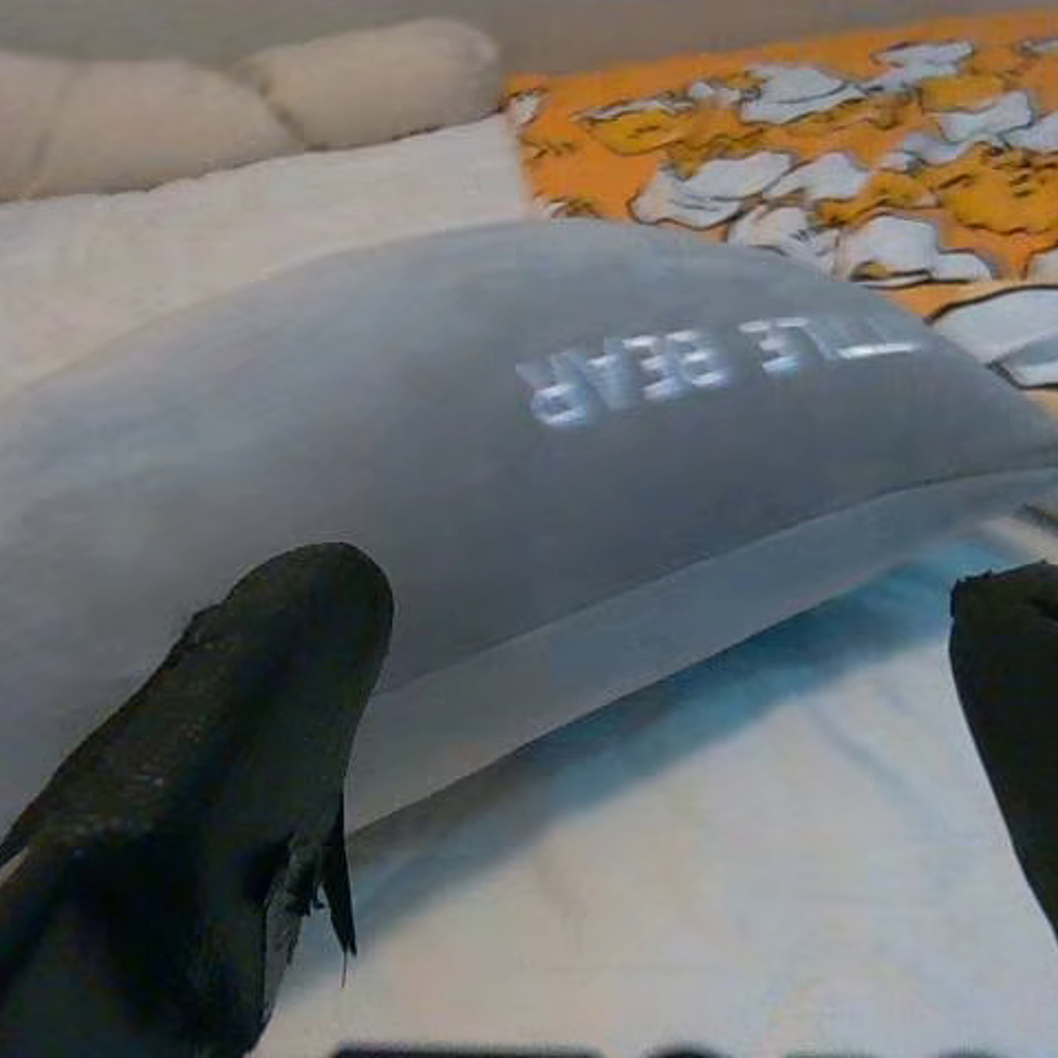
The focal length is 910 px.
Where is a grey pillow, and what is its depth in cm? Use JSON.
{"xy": [541, 461], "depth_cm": 24.3}
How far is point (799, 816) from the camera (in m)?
0.298
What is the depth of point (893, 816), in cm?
29.4
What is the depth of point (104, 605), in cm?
20.5
